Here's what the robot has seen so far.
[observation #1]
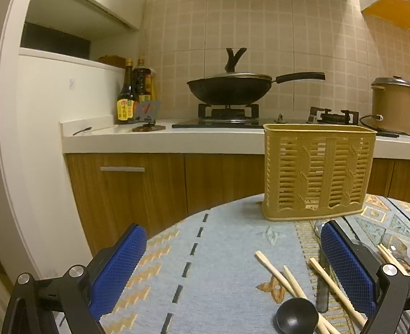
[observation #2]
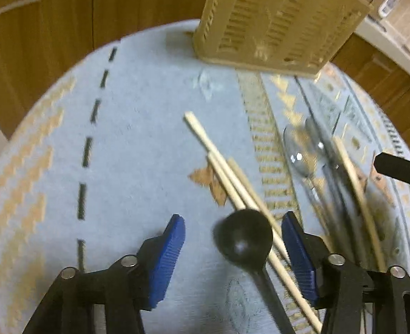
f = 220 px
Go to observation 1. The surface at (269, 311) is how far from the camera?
16.9 cm
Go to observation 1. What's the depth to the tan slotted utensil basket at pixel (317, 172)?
29.3 cm
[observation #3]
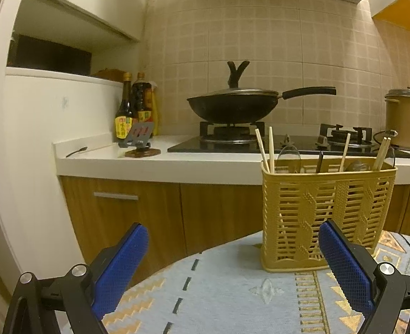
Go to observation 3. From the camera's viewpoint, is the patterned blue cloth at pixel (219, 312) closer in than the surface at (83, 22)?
yes
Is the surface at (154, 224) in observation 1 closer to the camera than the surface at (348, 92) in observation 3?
yes
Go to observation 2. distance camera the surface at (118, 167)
15.6 cm
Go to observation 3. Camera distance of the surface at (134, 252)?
9.7 cm
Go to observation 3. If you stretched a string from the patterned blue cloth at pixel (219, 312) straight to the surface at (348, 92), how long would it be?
106.5 cm
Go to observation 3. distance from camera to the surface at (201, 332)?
18.4 cm
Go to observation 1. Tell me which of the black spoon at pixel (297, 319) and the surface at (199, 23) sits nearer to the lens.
the black spoon at pixel (297, 319)
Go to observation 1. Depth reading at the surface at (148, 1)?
94.2 cm
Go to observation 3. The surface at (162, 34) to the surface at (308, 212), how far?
109.2 cm
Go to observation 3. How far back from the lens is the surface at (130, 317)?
20.4 cm
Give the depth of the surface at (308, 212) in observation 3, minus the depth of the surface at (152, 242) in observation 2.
13.9 cm
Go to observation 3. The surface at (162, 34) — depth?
96.4 cm
